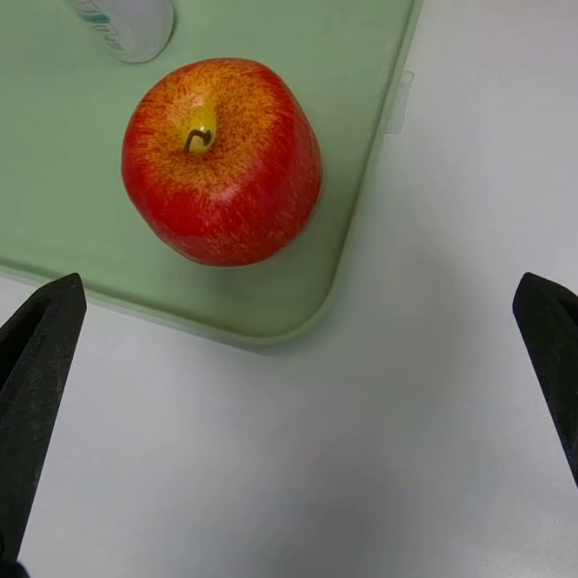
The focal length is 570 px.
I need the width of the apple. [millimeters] 70
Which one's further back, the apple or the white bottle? white bottle
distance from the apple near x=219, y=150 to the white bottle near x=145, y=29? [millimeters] 128
